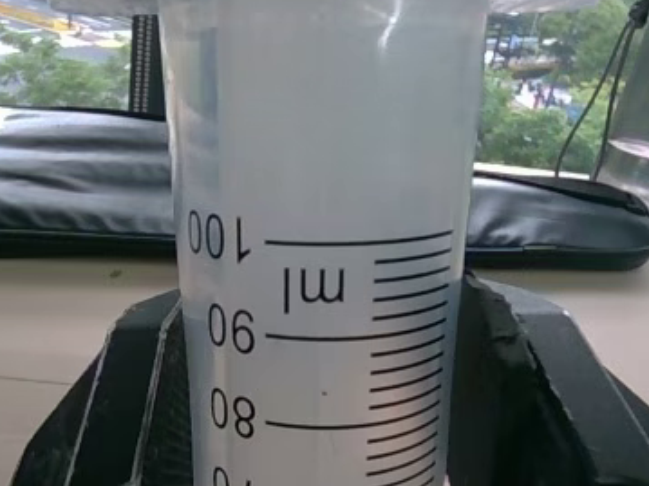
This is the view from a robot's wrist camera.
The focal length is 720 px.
Q1. Measure how far pixel x=554, y=418 and pixel x=295, y=87 are from each other. Use millimeters.
A1. 42

Q2. How far is pixel x=590, y=432 from me, looking through this camera? Use millimeters.
A2. 66

Q3. How far into the scene is pixel x=170, y=411, counting from the camera? Use millimeters.
A3. 76

Q4. Checking: how far is pixel x=422, y=4 from my camera right now? Use millimeters.
A4. 78

Q5. What's the distance from my viewpoint to pixel x=606, y=423? Use millimeters.
A5. 67

